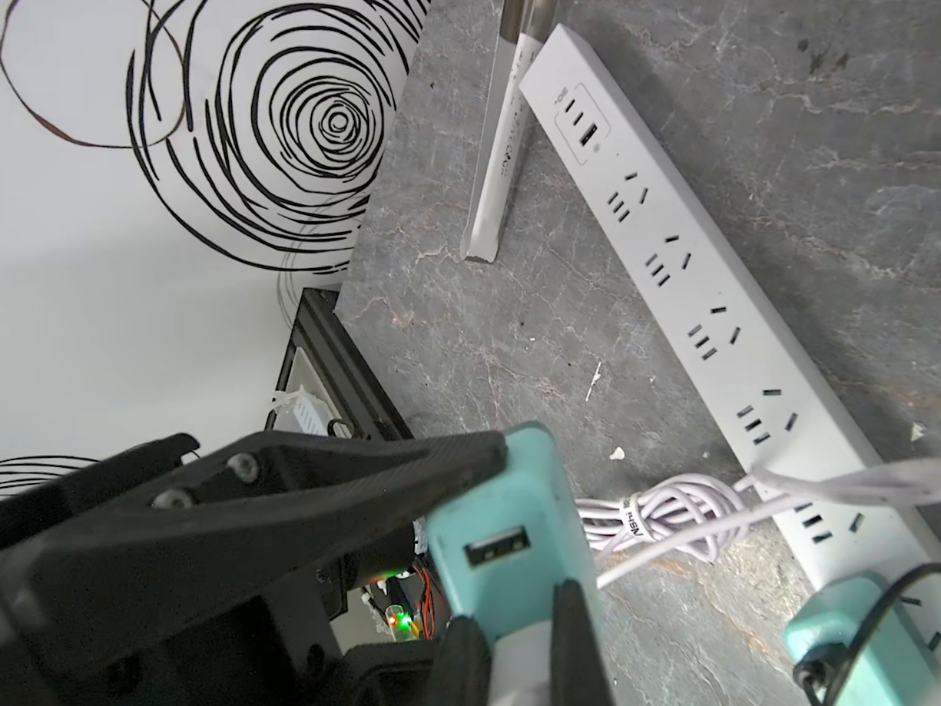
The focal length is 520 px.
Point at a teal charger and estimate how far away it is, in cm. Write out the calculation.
Position in the image: (506, 539)
Edges: (435, 566), (579, 521)
Apparent span = √((579 - 435)² + (566 - 521)²) = 151 px
Physical span ≈ 3.0 cm
Distance = focal length × physical span / apparent span = 520 × 3.0 / 151 = 10.3 cm
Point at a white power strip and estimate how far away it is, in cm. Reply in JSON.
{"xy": [788, 427], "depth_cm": 23.6}
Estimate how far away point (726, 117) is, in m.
0.318
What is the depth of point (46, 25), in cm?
38.8
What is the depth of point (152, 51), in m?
0.428
